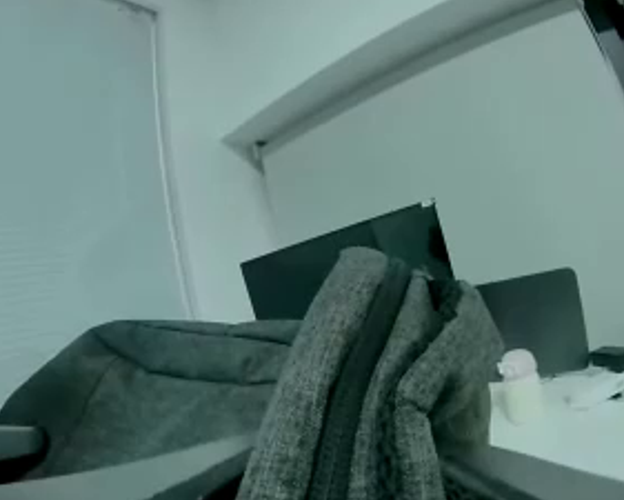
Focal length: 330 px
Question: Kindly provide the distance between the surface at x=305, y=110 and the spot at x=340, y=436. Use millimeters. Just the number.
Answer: 1300

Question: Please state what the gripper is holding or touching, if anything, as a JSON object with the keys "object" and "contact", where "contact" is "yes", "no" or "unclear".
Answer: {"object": "grey fabric item resembling a bag", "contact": "unclear"}

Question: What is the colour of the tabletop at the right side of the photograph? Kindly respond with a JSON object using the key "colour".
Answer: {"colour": "white"}

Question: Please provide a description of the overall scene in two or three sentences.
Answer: The photograph shows an indoor space, viewed at a tilt, with grey fabric items resembling bags in the foreground. Behind them are dark, flat panels resembling screens, along with a white surface that holds a small pale bottle and some other items. Pale walls and what appear to be window blinds form the background.

